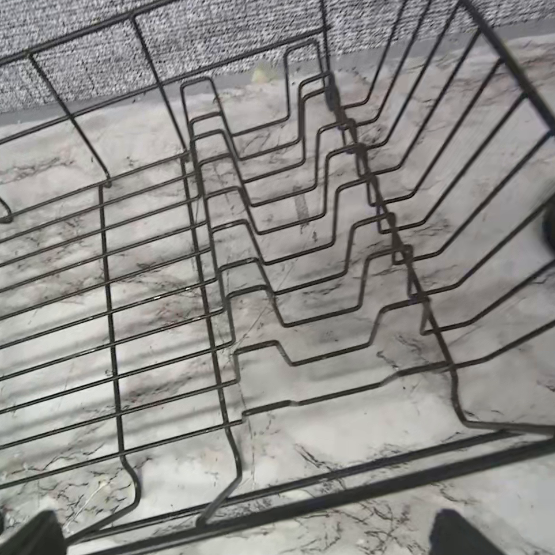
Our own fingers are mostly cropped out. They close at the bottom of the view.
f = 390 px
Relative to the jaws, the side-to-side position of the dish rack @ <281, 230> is 0.027 metres right.
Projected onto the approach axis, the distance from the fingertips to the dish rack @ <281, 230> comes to 0.261 metres.
